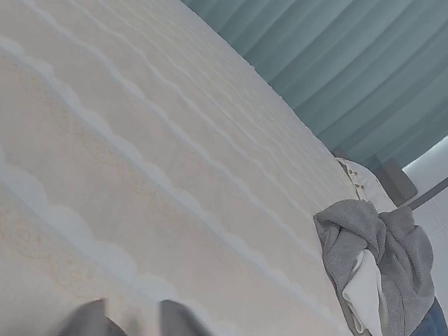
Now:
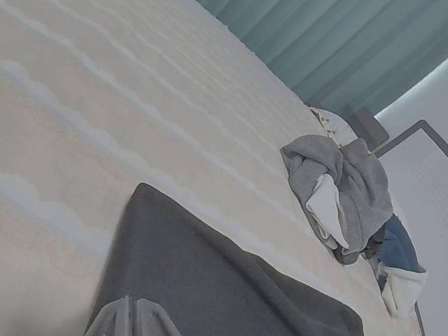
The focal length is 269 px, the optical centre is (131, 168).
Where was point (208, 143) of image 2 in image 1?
[230, 220]
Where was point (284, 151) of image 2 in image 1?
[318, 218]
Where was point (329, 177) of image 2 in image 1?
[370, 255]
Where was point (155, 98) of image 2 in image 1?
[162, 154]
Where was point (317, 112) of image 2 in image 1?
[345, 163]
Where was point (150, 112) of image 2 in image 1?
[152, 176]
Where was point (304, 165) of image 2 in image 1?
[341, 238]
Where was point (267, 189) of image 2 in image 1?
[300, 278]
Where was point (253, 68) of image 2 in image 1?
[281, 114]
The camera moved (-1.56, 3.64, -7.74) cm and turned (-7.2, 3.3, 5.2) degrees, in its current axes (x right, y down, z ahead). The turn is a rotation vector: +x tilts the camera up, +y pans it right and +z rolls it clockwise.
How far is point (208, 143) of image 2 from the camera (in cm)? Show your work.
Same point in image 1: (230, 220)
Lens distortion: too large to triangulate
Depth ≈ 29.5 cm
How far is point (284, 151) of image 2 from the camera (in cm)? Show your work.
Same point in image 1: (318, 218)
Lens distortion: too large to triangulate
Depth ≈ 44.9 cm
